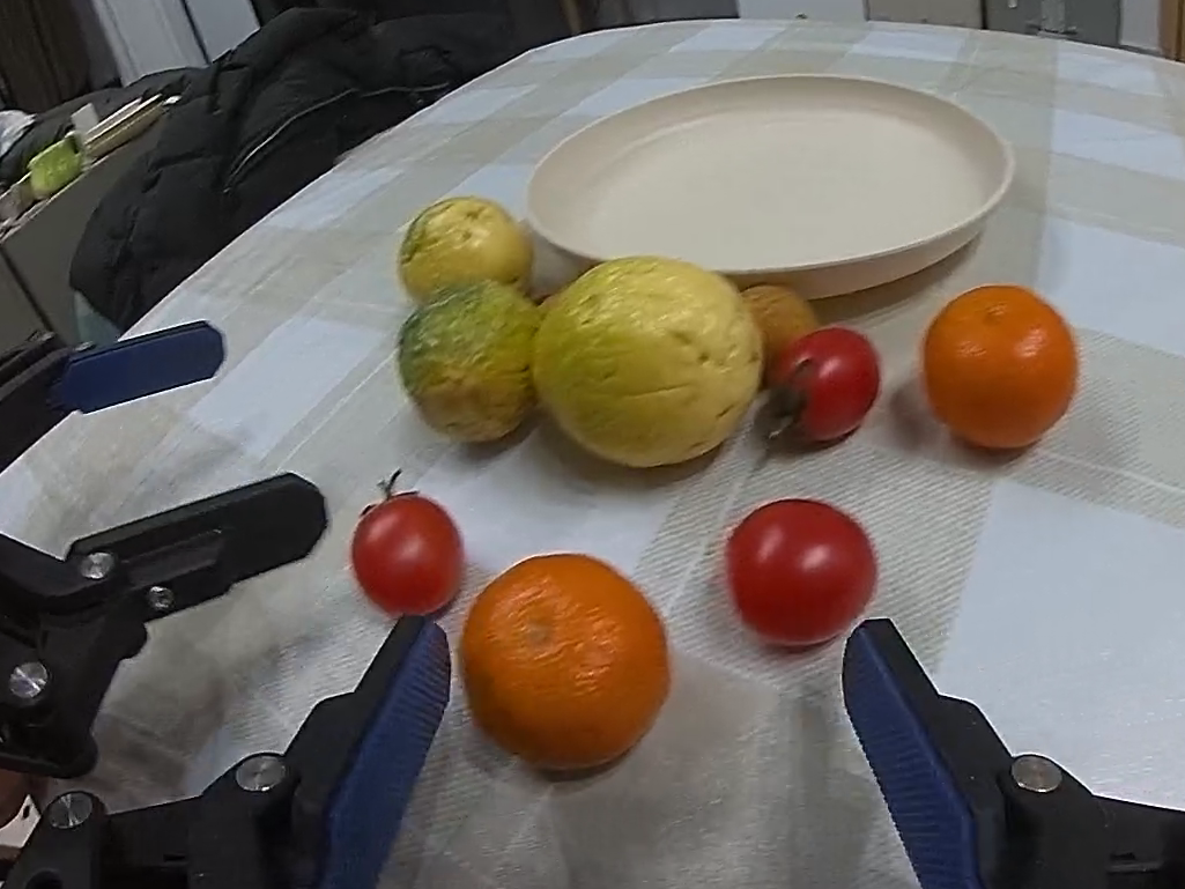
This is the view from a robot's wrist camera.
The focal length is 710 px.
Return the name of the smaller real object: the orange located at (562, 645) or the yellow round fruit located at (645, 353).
orange
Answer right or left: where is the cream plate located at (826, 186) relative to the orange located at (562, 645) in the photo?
right
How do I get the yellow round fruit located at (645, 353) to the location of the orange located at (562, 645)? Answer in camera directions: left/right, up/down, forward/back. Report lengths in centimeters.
1.5 to the left, 5.5 down, 3.8 back
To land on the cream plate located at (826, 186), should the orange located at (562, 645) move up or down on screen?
up
